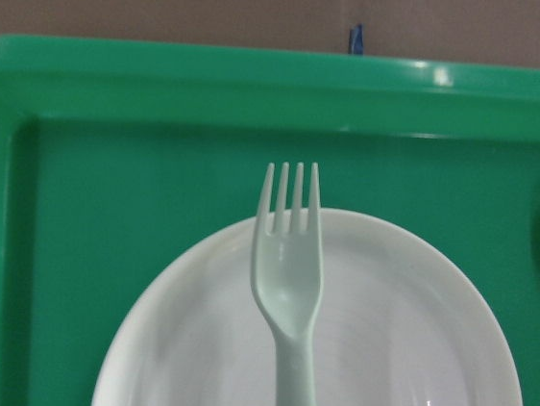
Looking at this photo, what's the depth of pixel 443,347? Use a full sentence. Pixel 443,347 has a depth from the camera of 8.2 inches.
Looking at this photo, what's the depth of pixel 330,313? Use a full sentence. Pixel 330,313 has a depth from the camera of 8.1 inches.
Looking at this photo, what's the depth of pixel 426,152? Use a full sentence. Pixel 426,152 has a depth from the camera of 8.8 inches.
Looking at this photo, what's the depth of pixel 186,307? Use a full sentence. Pixel 186,307 has a depth from the camera of 7.7 inches.
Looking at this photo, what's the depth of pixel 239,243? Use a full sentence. Pixel 239,243 has a depth from the camera of 7.8 inches.
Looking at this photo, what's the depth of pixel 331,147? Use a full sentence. Pixel 331,147 has a depth from the camera of 8.5 inches.
